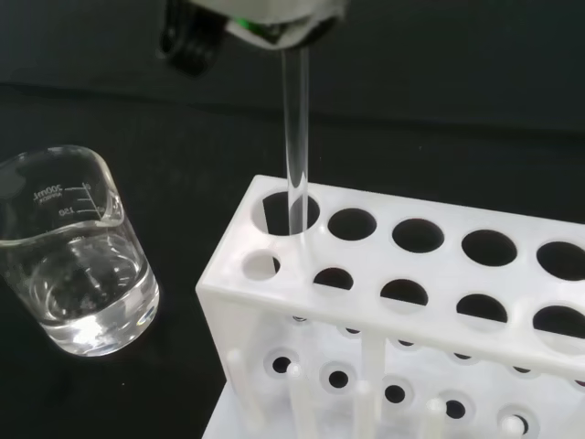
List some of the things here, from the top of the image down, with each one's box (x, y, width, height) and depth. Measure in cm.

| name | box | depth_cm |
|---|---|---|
| glass beaker | [0, 145, 159, 211] | 25.7 |
| white test tube rack | [197, 177, 388, 262] | 20.8 |

